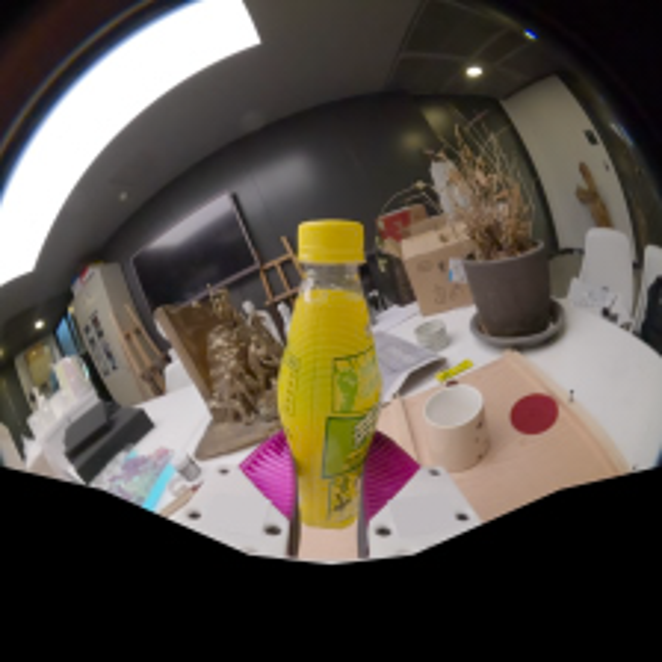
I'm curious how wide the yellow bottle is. Roughly 0.041 m.
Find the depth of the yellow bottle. Roughly 0.100 m.
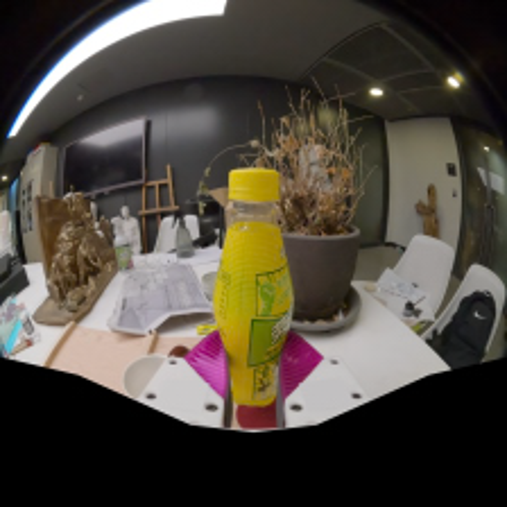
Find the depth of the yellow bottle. Roughly 0.100 m.
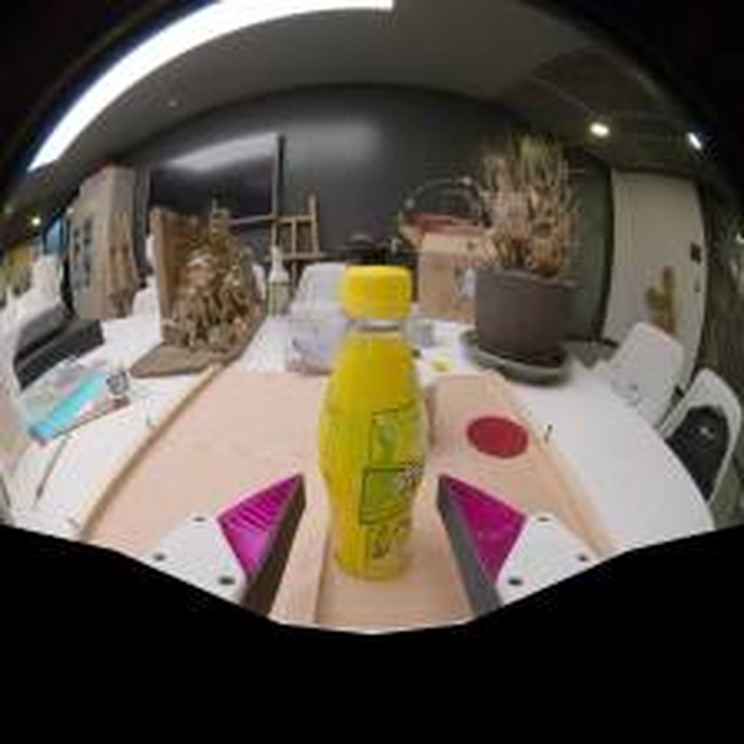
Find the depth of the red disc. Roughly 0.364 m.
